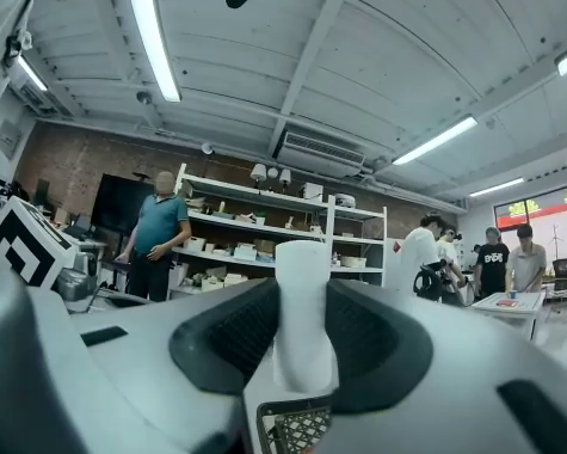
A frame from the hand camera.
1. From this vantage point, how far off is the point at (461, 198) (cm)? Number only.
352.2
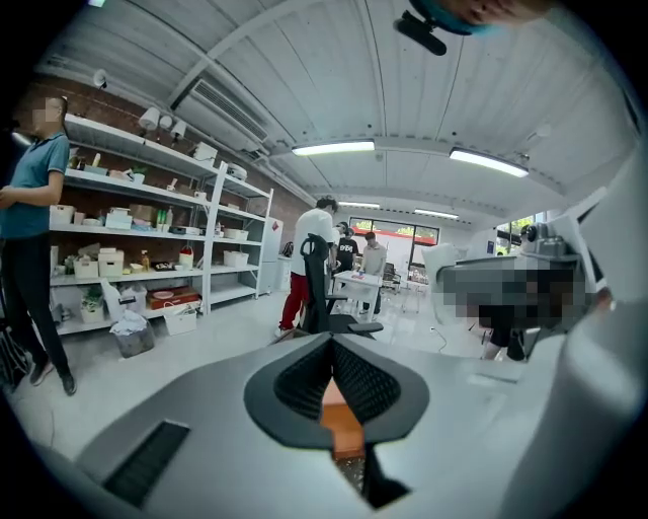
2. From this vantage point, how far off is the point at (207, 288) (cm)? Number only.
166.7
